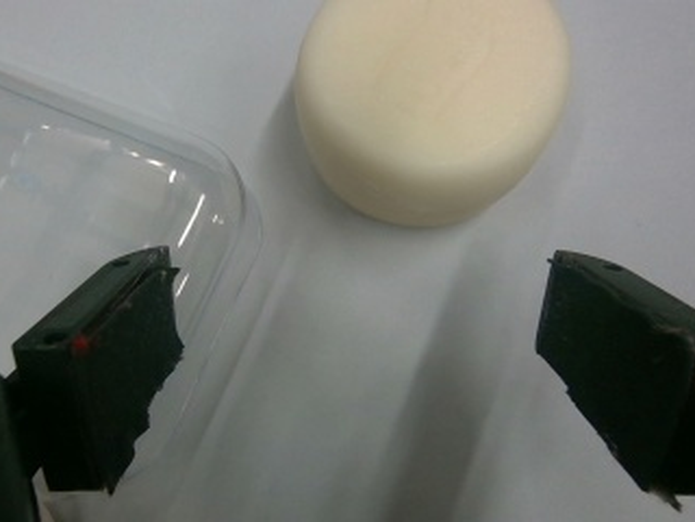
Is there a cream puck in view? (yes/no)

yes

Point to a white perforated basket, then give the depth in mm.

not in this picture

